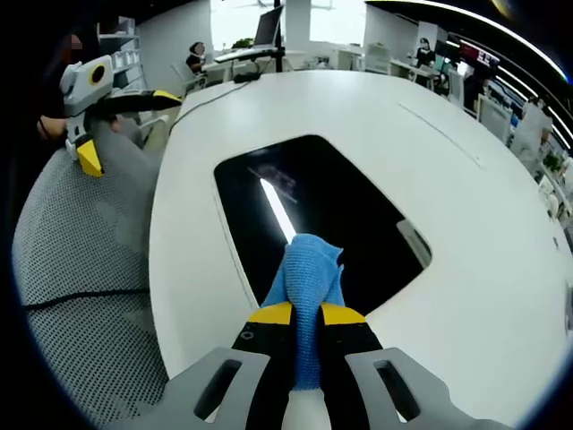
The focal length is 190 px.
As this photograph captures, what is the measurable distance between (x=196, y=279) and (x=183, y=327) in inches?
1.73

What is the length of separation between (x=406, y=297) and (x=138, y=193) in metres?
0.330

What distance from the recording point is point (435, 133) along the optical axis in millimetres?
312

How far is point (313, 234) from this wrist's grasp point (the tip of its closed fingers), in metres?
0.054

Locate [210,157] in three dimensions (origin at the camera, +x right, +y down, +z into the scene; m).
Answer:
(-0.125, -0.089, 0.235)

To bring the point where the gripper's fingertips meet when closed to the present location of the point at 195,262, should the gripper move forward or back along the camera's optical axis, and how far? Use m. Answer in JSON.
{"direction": "forward", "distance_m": 0.020}

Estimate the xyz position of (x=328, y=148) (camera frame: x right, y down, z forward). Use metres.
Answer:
(0.038, -0.095, 0.235)

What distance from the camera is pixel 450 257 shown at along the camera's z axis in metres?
0.147

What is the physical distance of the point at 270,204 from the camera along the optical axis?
0.179m

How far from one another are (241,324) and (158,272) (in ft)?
0.317

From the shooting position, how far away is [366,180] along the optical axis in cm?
19.8

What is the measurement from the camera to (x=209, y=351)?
105 millimetres

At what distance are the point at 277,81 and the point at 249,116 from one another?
0.301m

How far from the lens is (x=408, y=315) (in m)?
0.120

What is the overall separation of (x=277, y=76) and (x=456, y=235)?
0.711 meters

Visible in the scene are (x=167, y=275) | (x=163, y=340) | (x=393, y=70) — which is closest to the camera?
(x=163, y=340)

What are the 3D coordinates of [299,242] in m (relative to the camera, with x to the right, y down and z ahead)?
(0.000, 0.014, 0.123)

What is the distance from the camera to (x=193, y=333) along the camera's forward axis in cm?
11.2

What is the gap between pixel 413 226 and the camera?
0.537 feet

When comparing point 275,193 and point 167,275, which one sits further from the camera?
point 275,193

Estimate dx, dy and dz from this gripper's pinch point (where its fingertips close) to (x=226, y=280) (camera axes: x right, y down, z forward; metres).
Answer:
(-0.070, -0.007, 0.012)

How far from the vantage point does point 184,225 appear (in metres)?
0.170

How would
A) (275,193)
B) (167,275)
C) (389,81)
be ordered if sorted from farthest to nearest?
(389,81) > (275,193) > (167,275)

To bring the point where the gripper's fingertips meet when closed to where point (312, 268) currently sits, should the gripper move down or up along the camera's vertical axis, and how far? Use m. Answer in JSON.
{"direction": "up", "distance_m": 0.026}

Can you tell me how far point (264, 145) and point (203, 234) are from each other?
0.149 m

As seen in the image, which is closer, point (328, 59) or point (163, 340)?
point (163, 340)

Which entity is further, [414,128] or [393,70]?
[393,70]
